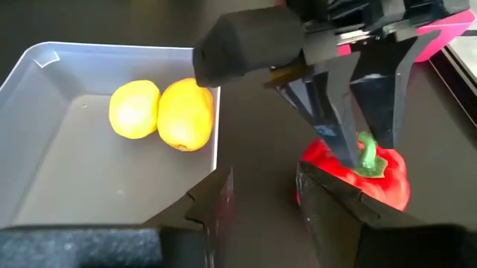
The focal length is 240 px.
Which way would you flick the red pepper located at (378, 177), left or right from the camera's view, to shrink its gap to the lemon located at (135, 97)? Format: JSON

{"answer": "left"}

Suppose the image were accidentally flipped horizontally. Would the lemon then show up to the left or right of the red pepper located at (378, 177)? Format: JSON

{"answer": "right"}

